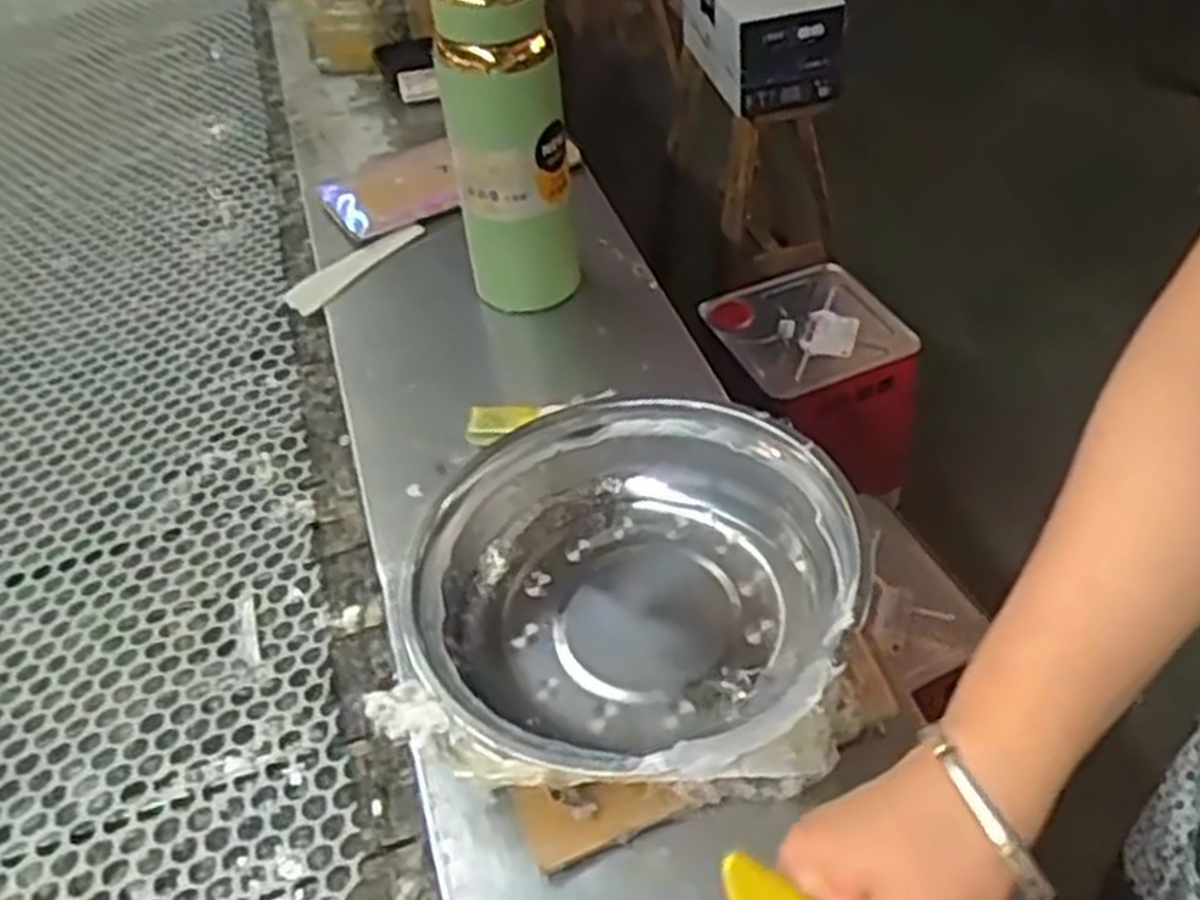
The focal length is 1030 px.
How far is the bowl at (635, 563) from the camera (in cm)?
51.3
